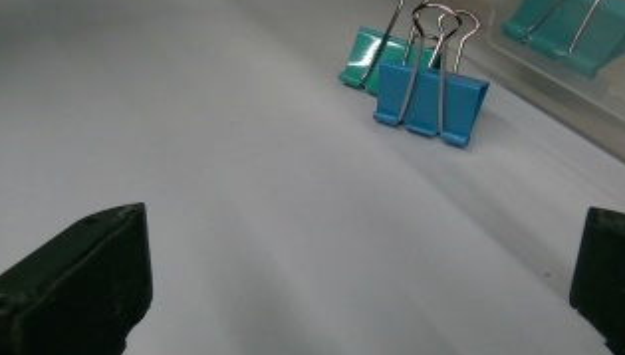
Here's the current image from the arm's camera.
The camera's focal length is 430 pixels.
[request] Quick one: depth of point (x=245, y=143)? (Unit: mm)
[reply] approx. 195 millimetres
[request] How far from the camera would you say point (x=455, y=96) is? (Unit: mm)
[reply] approx. 174 millimetres
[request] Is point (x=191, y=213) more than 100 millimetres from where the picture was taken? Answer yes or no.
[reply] yes
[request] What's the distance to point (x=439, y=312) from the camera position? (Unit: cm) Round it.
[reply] approx. 14 centimetres
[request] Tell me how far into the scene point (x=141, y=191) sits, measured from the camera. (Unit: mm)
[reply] approx. 184 millimetres
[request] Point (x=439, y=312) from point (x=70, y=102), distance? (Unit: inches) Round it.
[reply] approx. 8 inches
